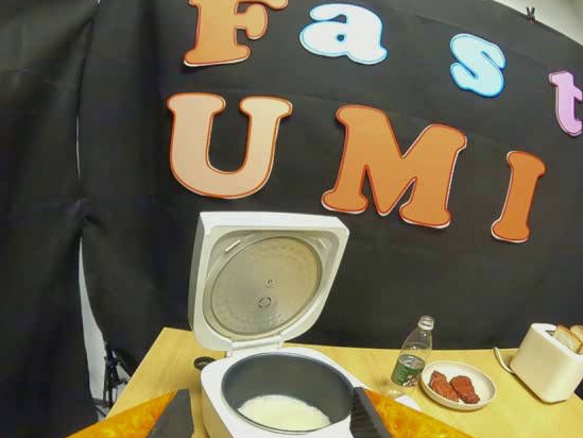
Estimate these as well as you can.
(1) Which is more close to camera, pixel (463,152) or pixel (38,243)?
Solution: The nearer one is pixel (38,243).
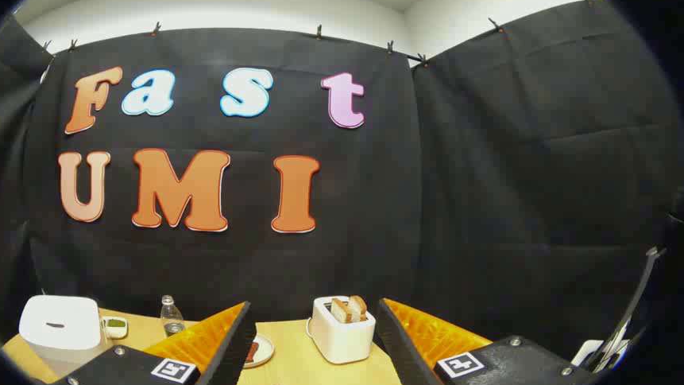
(2) Which is more close to camera, the white toaster near (342,329) or pixel (284,255)?
Solution: The nearer one is the white toaster near (342,329).
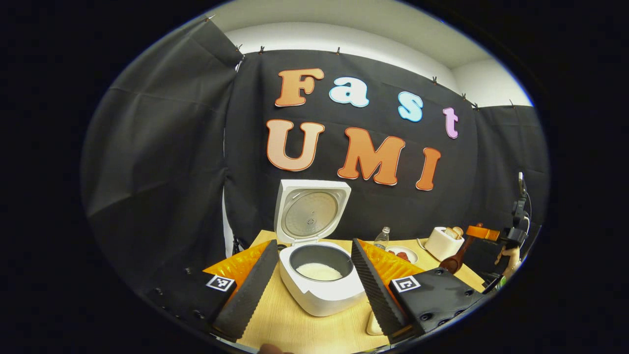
(3) Which is more close to camera, the white rice cooker near (319,294) or pixel (347,176)?
Solution: The nearer one is the white rice cooker near (319,294).
